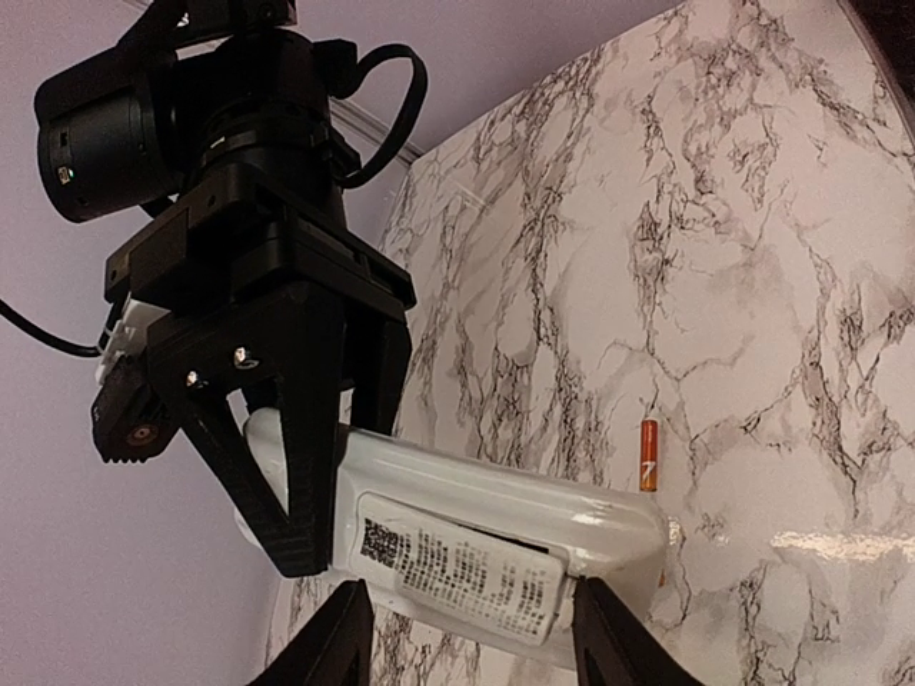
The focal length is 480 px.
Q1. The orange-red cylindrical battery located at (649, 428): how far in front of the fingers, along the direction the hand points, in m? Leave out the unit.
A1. 0.171

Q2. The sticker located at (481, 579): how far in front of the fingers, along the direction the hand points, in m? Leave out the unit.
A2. 0.010

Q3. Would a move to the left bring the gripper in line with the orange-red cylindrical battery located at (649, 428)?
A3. No

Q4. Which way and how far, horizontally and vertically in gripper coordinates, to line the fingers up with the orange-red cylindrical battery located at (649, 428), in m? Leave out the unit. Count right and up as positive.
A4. 0.109, -0.067

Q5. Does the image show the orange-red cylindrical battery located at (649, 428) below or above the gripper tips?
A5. Above

